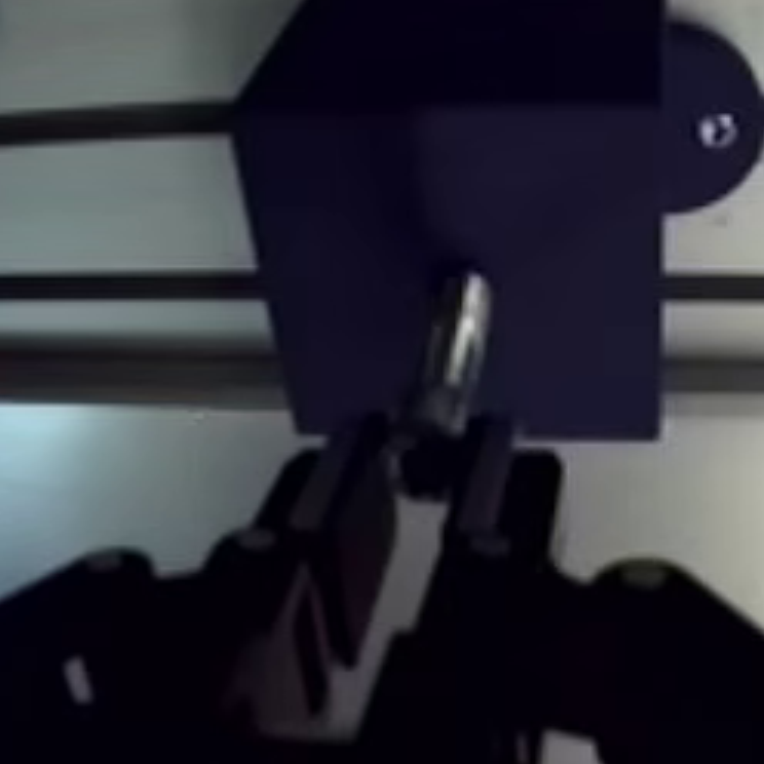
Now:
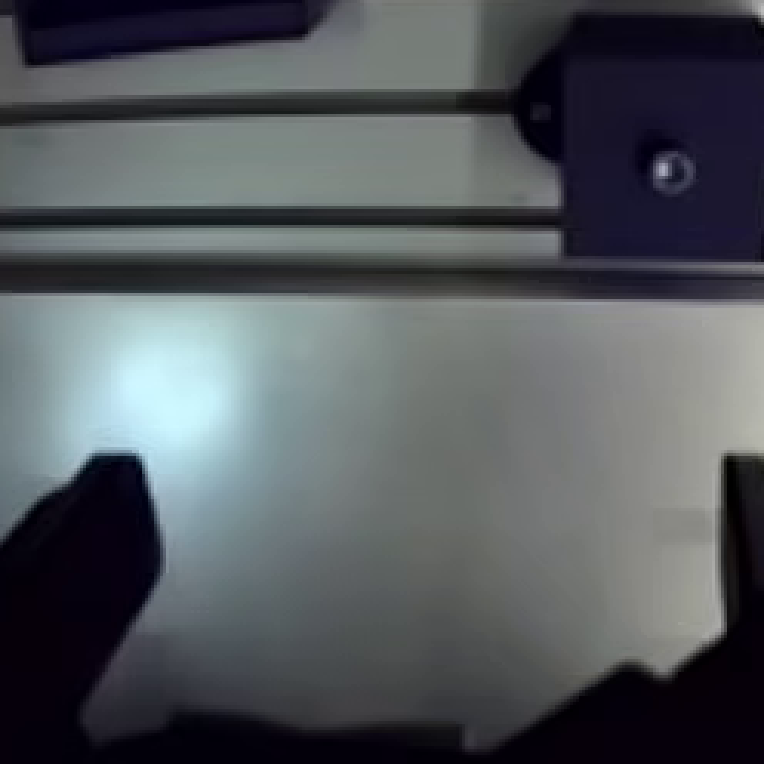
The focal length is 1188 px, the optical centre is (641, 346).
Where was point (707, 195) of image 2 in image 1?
[524, 335]
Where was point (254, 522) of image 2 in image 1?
hidden
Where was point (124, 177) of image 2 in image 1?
out of view
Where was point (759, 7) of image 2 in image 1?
out of view
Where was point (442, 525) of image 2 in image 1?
hidden
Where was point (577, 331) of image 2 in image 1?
hidden
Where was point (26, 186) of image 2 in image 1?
out of view
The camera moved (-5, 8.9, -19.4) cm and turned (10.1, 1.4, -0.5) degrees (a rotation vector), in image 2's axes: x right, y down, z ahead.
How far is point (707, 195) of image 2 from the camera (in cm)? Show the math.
Match in image 1: (524, 335)
Lens distortion: small
With the camera's turn undone = (524, 335) rotated by (-10.1, -1.4, 0.5) degrees = (492, 545)
Shift in y = 545 - 195 = 350 px
Pixels from centre = 545 - 346 = 199 px
Depth = (focal length * move down - pixels from centre * move ahead) / shift = (1188 * 8.9 - 199 * (-19.4)) / 350 = (10573.2 - (-3860.6)) / 350 = 14433.8 / 350 = 41.2 cm
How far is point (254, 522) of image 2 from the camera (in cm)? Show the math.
Match in image 1: hidden, so can't triangulate
Depth ≈ 54.7 cm
